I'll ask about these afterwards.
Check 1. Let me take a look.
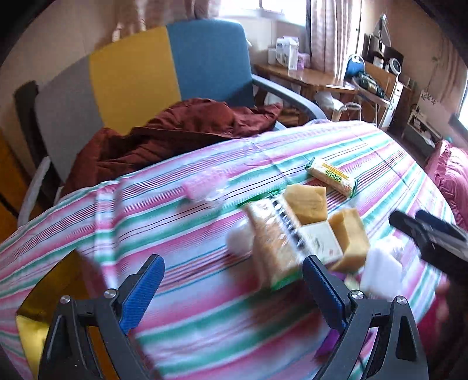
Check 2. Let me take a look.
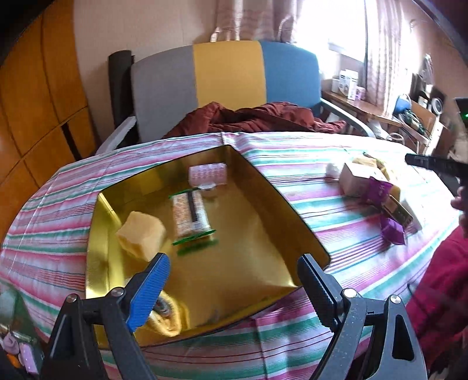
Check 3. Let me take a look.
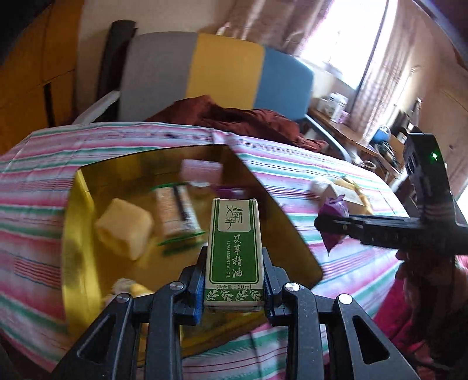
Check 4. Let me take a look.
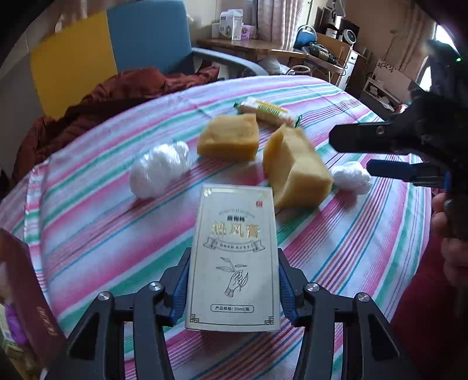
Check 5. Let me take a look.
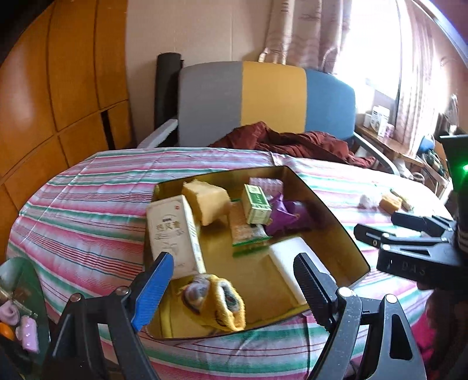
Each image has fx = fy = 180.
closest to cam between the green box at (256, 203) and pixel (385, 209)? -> The nearer one is the green box at (256, 203).
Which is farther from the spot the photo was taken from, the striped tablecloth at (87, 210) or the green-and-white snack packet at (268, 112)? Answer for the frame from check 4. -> That would be the green-and-white snack packet.
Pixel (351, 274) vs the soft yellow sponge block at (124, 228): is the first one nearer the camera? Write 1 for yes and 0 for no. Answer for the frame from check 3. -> 0
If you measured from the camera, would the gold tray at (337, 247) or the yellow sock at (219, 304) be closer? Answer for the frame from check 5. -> It looks like the yellow sock is nearer.
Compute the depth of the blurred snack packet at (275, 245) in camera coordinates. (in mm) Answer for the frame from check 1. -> Approximately 165 mm.
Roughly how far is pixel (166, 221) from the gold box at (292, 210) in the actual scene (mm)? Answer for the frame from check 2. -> 193 mm
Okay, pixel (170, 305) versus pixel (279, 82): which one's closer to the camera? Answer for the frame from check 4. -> Pixel (170, 305), I think.
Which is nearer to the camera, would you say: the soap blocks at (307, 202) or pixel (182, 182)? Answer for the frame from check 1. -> The nearer one is the soap blocks at (307, 202).
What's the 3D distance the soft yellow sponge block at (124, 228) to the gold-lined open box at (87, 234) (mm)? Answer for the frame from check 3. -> Straight line: 82 mm.
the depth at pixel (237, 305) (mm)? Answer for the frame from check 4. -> Pixel (237, 305) sits about 81 mm away.
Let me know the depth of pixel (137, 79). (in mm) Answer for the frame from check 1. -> Roughly 544 mm.
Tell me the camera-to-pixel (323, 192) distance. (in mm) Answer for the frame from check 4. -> Its depth is about 162 mm.
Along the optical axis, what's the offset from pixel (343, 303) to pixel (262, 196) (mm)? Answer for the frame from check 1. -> It's 226 mm farther away.
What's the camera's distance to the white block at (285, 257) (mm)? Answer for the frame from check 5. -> Roughly 226 mm.
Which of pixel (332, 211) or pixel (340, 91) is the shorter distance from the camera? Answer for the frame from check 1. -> Pixel (332, 211), by the look of it.
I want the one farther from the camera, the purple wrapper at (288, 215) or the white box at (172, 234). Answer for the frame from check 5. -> The purple wrapper, by depth.
